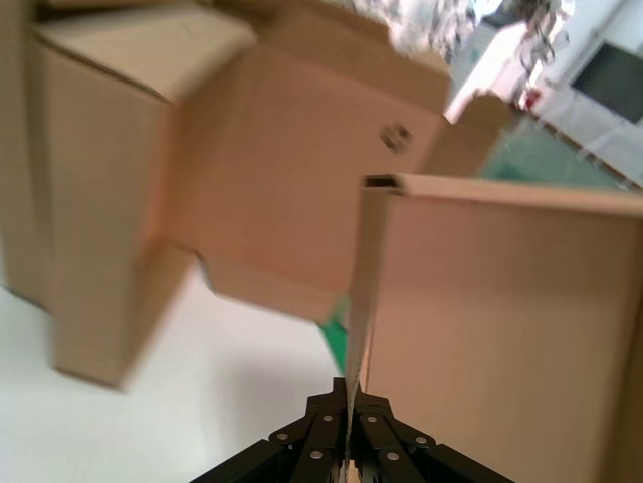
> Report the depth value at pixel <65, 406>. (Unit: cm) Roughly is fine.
27 centimeters
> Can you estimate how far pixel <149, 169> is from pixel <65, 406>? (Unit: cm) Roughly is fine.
20 centimeters
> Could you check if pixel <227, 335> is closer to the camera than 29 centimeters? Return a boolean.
false
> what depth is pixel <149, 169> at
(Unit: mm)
181 millimeters
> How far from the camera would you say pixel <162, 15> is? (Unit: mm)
241 millimeters
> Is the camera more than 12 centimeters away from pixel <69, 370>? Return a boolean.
true
